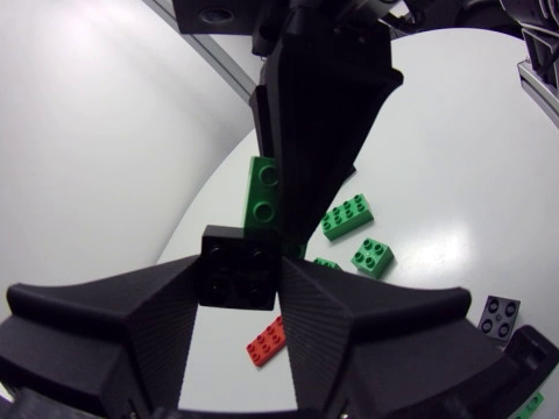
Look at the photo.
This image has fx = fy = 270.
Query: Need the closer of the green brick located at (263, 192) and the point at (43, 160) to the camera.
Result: Going with the green brick located at (263, 192).
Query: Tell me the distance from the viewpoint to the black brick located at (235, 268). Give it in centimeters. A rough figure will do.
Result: Roughly 10 cm.
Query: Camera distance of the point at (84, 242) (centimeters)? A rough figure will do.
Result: Looks like 54 cm.
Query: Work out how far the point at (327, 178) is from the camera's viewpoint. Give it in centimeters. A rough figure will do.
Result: It's about 11 cm away.
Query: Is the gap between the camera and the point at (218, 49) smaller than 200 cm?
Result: yes
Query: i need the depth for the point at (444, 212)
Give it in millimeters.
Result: About 243 mm from the camera.
